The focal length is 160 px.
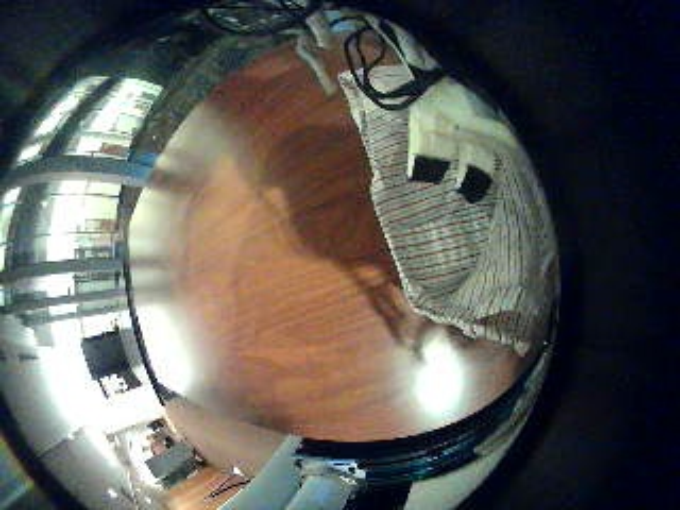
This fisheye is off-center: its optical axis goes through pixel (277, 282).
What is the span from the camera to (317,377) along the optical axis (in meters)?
0.119

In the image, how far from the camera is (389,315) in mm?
89

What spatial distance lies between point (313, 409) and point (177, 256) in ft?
0.884

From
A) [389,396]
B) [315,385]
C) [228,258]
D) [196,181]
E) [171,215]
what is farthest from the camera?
[171,215]

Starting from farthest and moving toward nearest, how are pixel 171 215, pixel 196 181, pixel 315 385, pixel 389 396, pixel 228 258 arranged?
pixel 171 215 > pixel 196 181 > pixel 228 258 > pixel 315 385 > pixel 389 396

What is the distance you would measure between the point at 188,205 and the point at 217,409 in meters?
0.328

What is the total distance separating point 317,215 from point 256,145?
110 mm

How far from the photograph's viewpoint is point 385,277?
89mm

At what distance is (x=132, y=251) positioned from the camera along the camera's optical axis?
43.0cm

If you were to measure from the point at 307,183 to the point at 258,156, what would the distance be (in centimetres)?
6.9

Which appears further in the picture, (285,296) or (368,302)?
(285,296)

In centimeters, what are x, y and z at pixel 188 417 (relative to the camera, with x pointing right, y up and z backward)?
(-83.5, -127.2, -107.4)

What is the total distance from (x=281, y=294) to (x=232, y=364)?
0.113 meters

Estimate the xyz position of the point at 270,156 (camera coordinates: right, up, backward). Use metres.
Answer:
(-0.006, 0.120, -0.125)

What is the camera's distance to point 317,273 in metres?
0.113

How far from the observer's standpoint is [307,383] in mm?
124

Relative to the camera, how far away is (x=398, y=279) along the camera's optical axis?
85 mm

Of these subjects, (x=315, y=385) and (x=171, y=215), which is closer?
(x=315, y=385)

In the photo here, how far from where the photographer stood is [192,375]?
239 millimetres

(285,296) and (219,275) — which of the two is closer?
(285,296)

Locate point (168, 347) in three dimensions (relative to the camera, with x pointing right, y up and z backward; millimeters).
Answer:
(-229, -138, -284)

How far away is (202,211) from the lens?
181mm

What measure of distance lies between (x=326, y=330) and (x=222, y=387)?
0.180m
